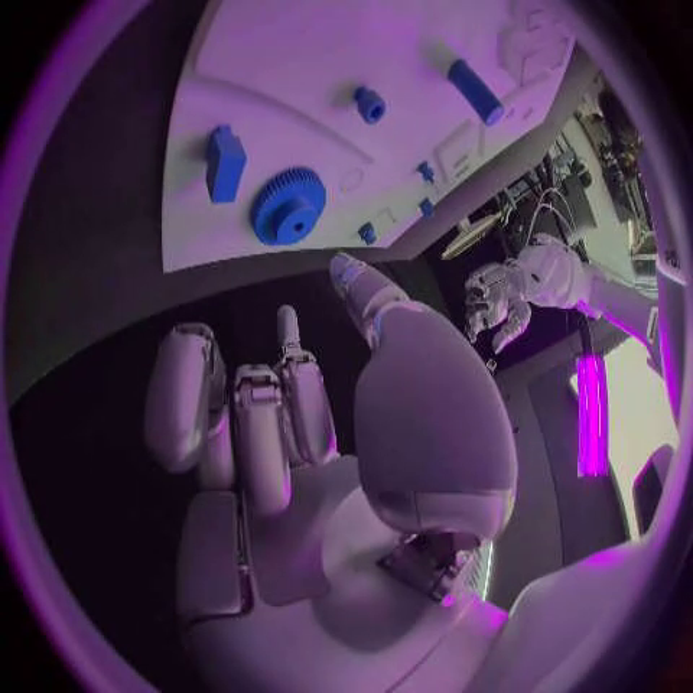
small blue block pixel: (224, 159)
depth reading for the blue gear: 4.8 in
